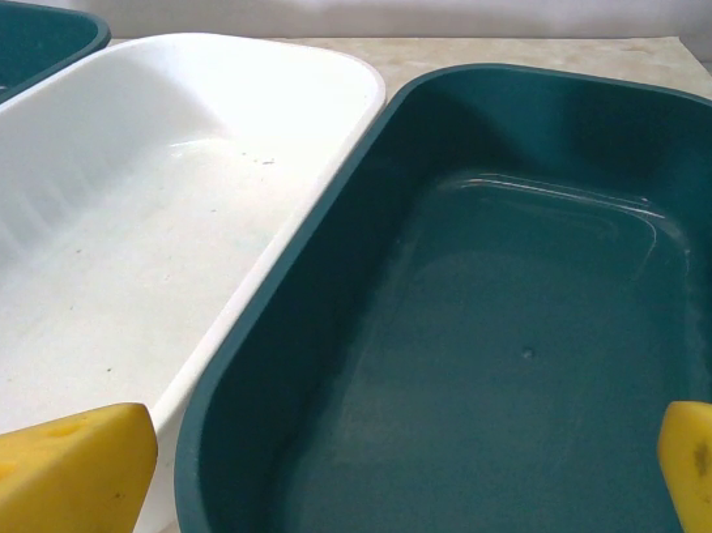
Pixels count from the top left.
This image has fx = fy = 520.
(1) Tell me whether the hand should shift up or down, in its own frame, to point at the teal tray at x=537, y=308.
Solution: down
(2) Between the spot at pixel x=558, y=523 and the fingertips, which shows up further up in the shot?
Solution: the fingertips
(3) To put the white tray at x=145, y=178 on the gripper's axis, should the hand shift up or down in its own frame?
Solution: down
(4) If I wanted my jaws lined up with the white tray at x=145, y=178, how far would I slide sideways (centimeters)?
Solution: 14.8 cm left
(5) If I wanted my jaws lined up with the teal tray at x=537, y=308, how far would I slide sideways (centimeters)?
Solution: 5.7 cm right
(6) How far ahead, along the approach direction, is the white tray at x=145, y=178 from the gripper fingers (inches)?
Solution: 8.2 in
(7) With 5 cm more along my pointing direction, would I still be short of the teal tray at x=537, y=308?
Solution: yes
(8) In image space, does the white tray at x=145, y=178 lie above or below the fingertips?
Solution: above
